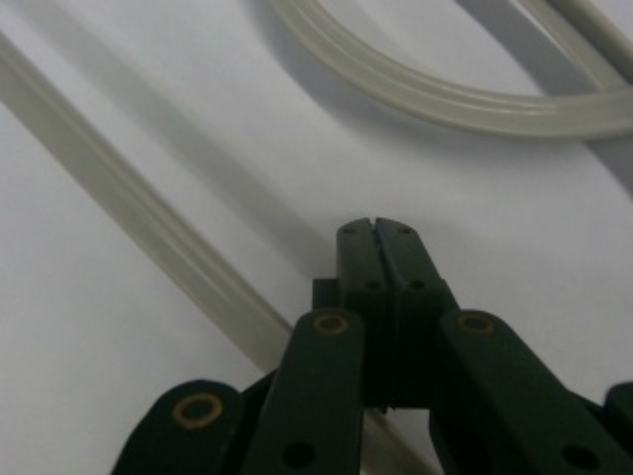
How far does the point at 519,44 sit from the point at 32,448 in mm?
177

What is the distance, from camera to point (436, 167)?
107mm

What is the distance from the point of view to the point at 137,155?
0.124 metres

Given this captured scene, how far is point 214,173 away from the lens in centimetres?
11.9

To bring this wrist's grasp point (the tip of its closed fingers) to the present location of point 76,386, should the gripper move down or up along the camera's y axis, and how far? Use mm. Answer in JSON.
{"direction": "down", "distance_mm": 38}

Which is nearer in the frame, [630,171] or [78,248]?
[630,171]

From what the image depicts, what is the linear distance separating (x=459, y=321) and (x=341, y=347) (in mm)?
20

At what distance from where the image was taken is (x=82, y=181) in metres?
0.123

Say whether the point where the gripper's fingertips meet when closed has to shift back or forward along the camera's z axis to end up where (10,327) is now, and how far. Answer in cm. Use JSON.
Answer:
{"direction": "forward", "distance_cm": 2.1}

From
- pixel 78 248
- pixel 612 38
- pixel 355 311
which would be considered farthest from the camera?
pixel 78 248

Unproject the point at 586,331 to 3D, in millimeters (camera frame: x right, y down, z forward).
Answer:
(65, 23, 101)

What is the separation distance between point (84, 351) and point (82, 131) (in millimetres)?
64

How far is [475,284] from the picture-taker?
106 mm

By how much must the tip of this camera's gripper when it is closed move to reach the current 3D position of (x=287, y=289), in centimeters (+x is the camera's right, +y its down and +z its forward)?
(-2.1, 0.7, 0.2)

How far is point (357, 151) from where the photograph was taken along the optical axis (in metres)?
0.112

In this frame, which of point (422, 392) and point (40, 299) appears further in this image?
point (40, 299)

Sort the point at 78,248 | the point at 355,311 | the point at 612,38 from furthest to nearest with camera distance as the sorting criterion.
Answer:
the point at 78,248
the point at 612,38
the point at 355,311

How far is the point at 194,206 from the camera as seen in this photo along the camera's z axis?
0.121 metres

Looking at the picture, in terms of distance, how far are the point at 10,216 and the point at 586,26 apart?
16.6 cm

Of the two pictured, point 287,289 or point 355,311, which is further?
point 287,289

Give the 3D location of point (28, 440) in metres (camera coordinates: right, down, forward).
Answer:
(-0.086, 0.061, 0.132)

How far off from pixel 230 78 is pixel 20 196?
7.4 centimetres

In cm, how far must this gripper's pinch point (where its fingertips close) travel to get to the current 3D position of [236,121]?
5.2

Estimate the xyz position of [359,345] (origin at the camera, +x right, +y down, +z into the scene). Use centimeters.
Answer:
(0.6, 1.6, 6.2)

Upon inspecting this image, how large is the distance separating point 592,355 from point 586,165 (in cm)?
4.6

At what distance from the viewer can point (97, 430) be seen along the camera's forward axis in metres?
0.127

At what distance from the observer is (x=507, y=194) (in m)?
0.104
